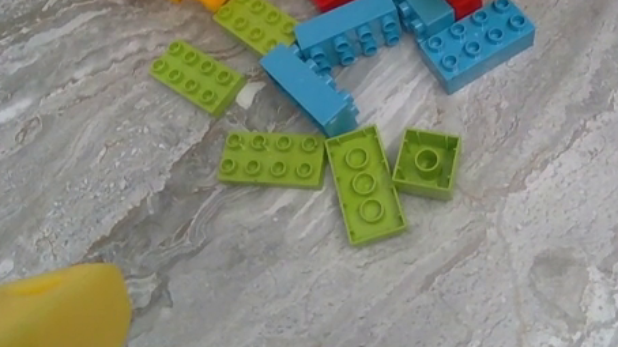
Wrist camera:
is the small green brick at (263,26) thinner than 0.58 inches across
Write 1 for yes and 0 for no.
0
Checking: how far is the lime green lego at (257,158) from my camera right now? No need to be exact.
13 inches
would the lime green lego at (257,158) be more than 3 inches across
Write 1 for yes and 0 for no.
0
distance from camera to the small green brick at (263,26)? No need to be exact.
14 inches
